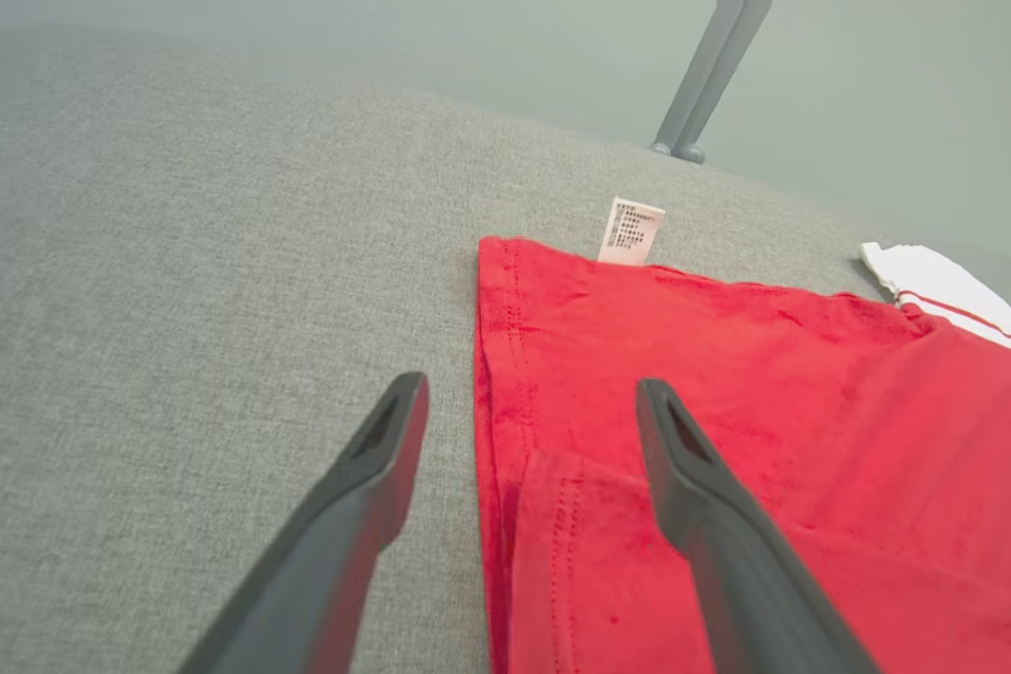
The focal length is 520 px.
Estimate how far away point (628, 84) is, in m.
0.623
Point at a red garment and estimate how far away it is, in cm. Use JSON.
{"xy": [947, 465], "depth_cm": 22.6}
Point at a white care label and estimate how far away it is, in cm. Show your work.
Location: (636, 219)
Edges: (623, 263), (640, 204)
Size in pixels = √((640 − 623)² + (263 − 204)²) = 61 px
Real size ≈ 2.9 cm
Distance = focal length × real size ÷ size in pixels = 520 × 2.9 ÷ 61 = 24.7 cm
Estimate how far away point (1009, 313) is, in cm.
33.4
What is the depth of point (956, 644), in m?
0.176
